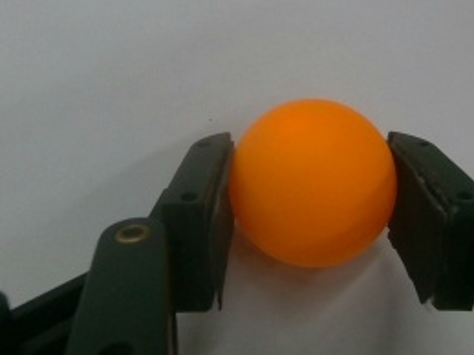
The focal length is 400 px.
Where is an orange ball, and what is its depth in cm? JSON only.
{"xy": [312, 185], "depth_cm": 6.9}
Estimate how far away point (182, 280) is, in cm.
7.0
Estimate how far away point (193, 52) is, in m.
0.139
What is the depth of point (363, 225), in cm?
7.4
